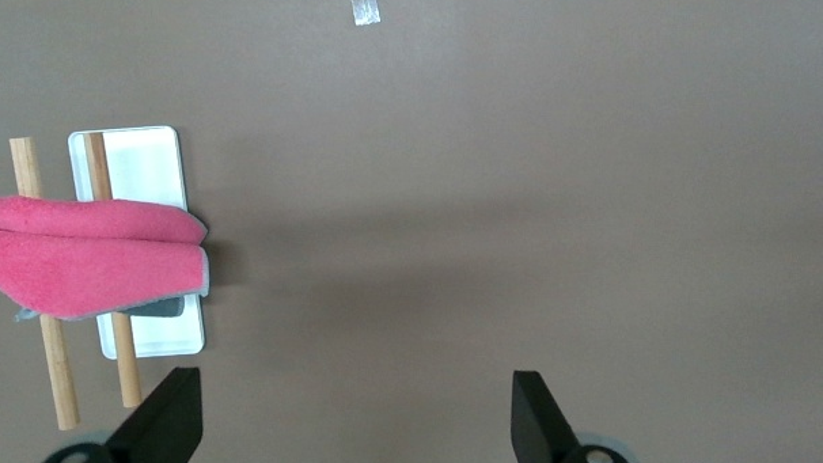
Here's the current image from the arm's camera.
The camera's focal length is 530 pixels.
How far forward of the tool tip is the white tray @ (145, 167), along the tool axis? 36.4 centimetres.
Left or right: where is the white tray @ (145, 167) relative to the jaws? Should be left.
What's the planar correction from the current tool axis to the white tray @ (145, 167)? Go 23.7 centimetres to the left and 4.4 centimetres up.
